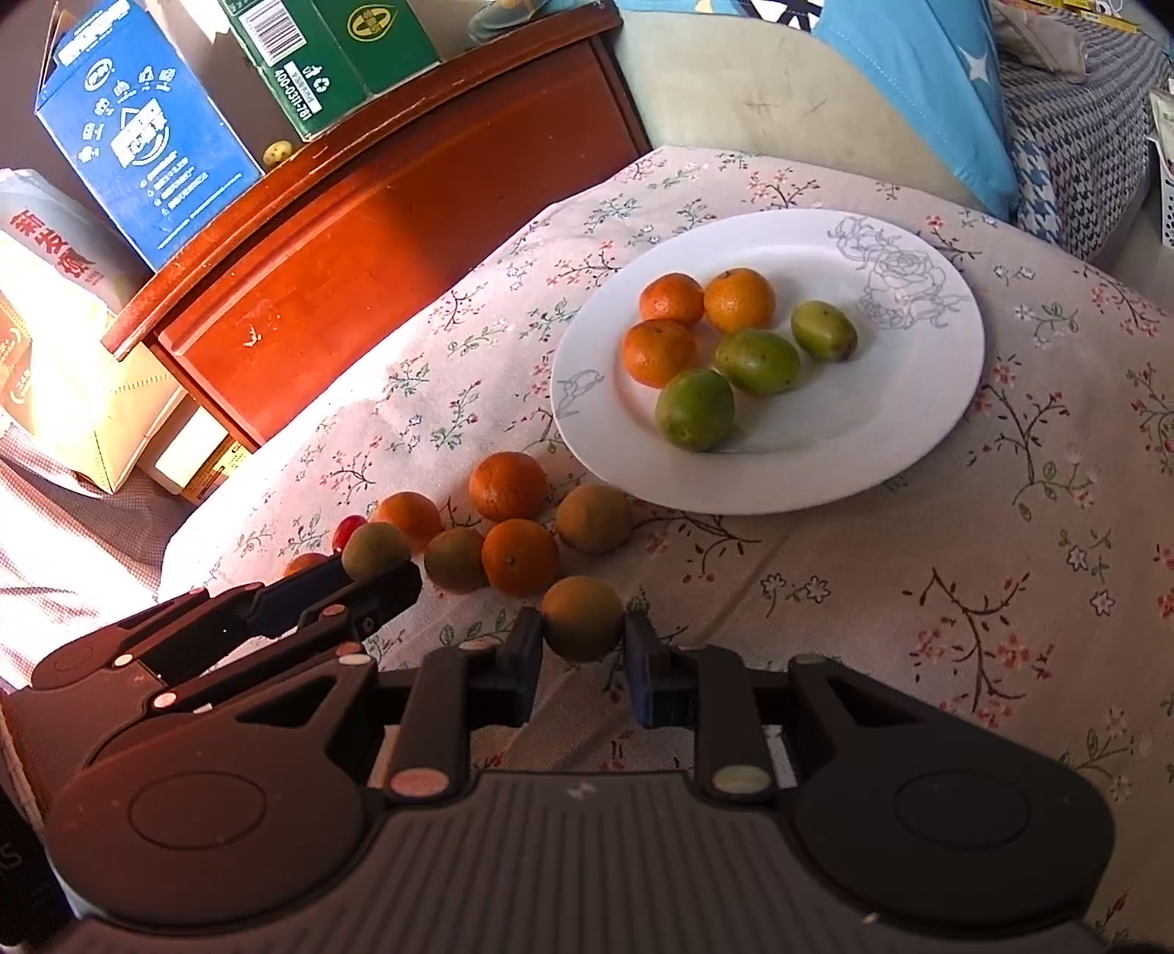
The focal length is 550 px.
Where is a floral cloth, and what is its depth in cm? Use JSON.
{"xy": [1004, 581], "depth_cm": 13.6}
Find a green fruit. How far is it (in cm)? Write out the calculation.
Location: (695, 405)
Endpoints: (667, 438), (726, 380)
Apparent span = sqrt((726 - 667)^2 + (438 - 380)^2) = 83 px
Real span: about 3.2 cm
Depth = focal length * real span / apparent span = 550 * 3.2 / 83 = 21.2 cm
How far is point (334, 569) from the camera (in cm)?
19.7
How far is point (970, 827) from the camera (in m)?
0.040
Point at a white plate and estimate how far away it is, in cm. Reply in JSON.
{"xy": [853, 422], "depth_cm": 18.7}
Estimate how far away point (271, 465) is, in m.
0.376
